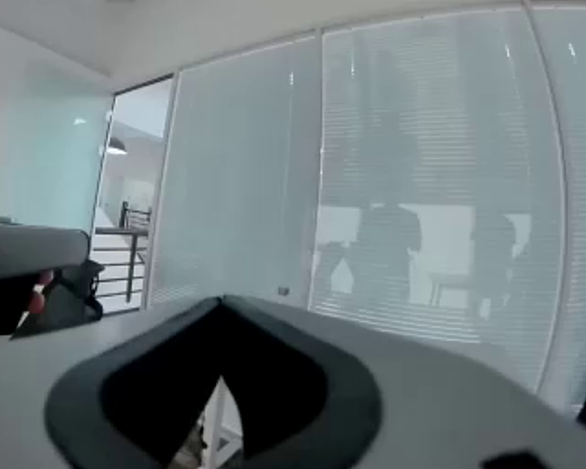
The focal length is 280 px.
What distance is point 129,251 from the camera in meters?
2.643

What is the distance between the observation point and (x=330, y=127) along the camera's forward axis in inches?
53.57

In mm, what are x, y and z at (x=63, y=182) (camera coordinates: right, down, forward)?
(-1925, -349, 1822)

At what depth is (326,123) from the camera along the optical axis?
1368 millimetres

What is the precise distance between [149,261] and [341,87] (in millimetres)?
1674

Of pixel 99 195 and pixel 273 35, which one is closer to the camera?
pixel 273 35

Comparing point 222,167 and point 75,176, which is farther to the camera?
point 75,176

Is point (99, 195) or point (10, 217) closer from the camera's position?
point (10, 217)

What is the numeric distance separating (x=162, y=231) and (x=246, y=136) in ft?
2.874

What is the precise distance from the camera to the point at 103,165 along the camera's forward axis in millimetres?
2081

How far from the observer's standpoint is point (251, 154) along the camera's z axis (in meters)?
1.522

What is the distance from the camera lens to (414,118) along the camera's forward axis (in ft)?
3.993

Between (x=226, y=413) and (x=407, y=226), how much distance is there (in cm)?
144.9

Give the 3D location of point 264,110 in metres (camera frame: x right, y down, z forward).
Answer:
(-0.151, -0.711, 1.487)

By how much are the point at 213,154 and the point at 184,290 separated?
0.886 metres

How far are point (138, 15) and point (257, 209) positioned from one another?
7.955ft

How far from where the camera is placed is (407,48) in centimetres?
119.4

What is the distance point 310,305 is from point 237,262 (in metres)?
0.461

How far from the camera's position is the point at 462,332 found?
3.901 feet

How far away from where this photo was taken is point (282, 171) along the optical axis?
4.788 feet

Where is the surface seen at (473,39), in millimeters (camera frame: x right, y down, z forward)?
(953, -892, 1072)
